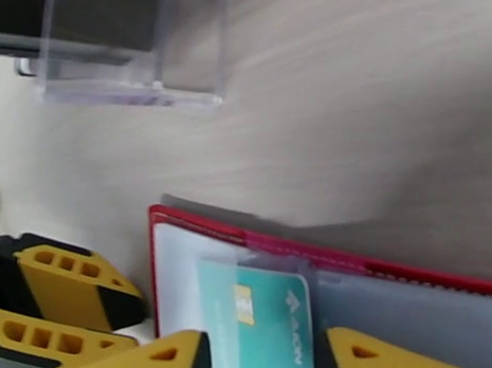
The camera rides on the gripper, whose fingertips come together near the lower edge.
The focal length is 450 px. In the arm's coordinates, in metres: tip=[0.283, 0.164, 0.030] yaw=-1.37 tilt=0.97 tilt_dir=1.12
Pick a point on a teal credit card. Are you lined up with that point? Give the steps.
Teal credit card: pixel (257, 320)
Where the gripper would land if it went straight down: (341, 326)
Offset right in the picture ~ -0.021 m
Offset up in the picture ~ -0.001 m
Picture right, in the arm's axes = (cos(yaw), sin(yaw)) = (cos(-1.37), sin(-1.37)) = (0.199, -0.980)
Picture up, in the arm's axes = (-sin(yaw), cos(yaw)) = (0.980, 0.199)
Move = offset right * picture right + offset up * picture up = -0.021 * (0.199, -0.980) + (-0.001) * (0.980, 0.199) = (-0.005, 0.020) m
New position = tip + move = (0.283, 0.164) + (-0.005, 0.020) = (0.278, 0.184) m
Distance to move = sqrt((-0.005)**2 + 0.020**2) = 0.021 m
Lined up (within 0.02 m)? 0.021 >= 0.02, so no
